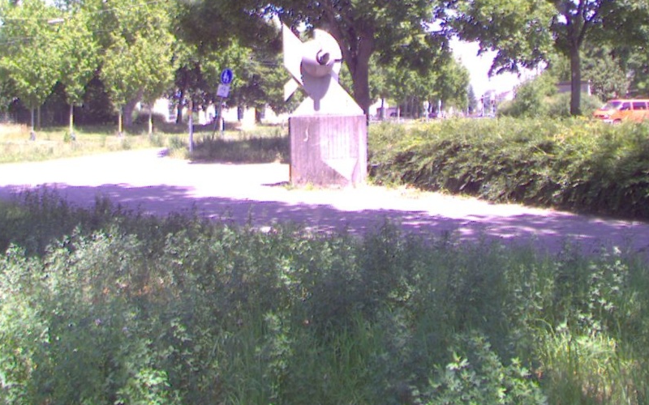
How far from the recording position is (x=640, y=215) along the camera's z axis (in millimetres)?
11387

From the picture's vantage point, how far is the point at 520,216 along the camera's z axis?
11.7 metres

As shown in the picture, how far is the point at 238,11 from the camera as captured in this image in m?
22.6

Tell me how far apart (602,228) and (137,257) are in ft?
21.2

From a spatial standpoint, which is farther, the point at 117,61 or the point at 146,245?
the point at 117,61

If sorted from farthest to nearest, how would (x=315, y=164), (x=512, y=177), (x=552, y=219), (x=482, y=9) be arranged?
(x=482, y=9) > (x=315, y=164) > (x=512, y=177) > (x=552, y=219)

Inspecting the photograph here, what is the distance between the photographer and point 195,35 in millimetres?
25796

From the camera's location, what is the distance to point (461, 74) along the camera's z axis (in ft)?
260

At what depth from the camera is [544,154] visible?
41.9 ft

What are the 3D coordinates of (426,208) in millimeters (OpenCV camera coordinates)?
(1585, 79, 12800)

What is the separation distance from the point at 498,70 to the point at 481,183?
64.3 ft

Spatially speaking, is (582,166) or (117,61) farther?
(117,61)

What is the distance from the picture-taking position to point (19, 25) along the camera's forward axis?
6116 cm

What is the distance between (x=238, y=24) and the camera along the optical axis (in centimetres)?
2371

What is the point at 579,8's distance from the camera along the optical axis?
29.5 meters

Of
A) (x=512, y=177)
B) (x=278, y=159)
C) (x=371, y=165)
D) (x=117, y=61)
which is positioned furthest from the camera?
(x=117, y=61)

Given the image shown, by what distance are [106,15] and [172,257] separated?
57589mm

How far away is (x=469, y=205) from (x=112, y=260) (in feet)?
24.2

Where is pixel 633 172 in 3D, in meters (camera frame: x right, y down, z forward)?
(4.10, -0.40, 11.00)

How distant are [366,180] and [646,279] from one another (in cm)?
1017

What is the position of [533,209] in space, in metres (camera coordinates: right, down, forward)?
(3.14, 0.08, 12.46)

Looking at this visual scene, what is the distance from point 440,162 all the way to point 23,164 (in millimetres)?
15846

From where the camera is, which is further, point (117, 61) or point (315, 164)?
point (117, 61)
